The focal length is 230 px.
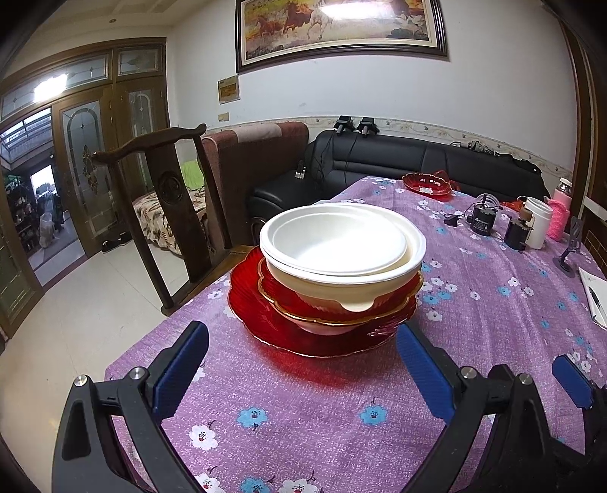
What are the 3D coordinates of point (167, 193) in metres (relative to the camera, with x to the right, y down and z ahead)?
(-0.418, -0.193, 0.616)

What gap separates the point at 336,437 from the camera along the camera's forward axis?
14.0 centimetres

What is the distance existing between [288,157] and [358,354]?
1650mm

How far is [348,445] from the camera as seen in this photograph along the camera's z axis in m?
0.133

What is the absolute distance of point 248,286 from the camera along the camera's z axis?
0.264 metres

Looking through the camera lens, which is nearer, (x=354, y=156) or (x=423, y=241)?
(x=423, y=241)

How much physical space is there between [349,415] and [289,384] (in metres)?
0.061

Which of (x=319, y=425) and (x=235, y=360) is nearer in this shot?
(x=319, y=425)

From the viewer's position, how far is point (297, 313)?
0.179m

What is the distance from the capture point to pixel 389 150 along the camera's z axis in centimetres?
136.8

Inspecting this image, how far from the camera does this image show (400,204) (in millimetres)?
544

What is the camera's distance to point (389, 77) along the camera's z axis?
126.9 cm

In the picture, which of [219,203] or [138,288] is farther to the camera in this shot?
[138,288]

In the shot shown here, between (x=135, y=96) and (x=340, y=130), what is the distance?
8.568 feet

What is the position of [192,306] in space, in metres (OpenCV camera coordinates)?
(-0.140, 0.065, 0.267)

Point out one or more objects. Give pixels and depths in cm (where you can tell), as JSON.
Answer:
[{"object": "white plate", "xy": [334, 242], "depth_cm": 25.6}, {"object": "wooden chair", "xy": [166, 212], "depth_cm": 61.8}, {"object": "wide red glass plate", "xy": [266, 322]}, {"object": "cream bowl", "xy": [342, 280], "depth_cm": 14.7}, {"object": "red gold-rimmed bowl", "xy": [394, 295], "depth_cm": 16.9}]

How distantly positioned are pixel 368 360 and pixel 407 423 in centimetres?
7.6

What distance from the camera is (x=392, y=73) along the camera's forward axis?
48.67 inches
